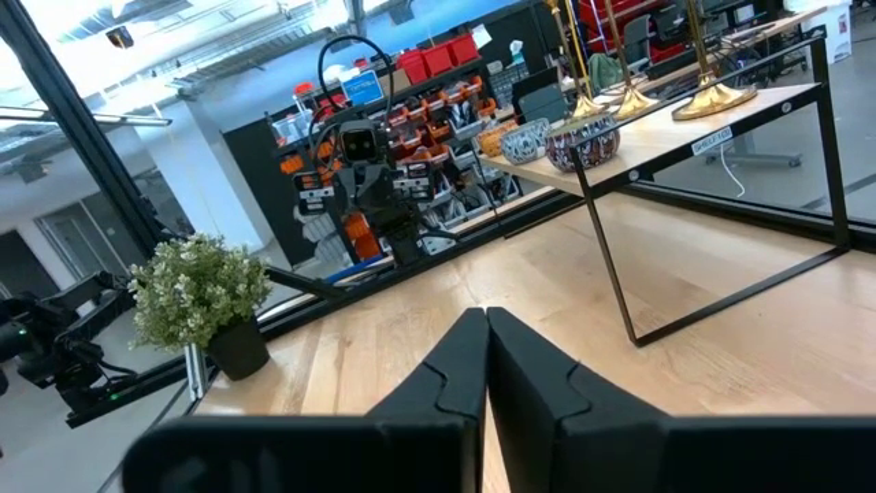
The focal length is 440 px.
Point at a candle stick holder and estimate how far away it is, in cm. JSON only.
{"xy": [716, 97], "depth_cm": 38.3}
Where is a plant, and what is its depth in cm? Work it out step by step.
Location: (199, 286)
Edge pixels: (195, 234), (203, 346)
Apparent size = sqrt((203 - 195)^2 + (346 - 234)^2) = 112 px
Actual size: about 15.4 cm
Distance = focal length * actual size / apparent size = 440 * 15.4 / 112 = 60.5 cm
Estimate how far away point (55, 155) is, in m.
4.275
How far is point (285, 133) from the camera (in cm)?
288.3
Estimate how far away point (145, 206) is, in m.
0.686
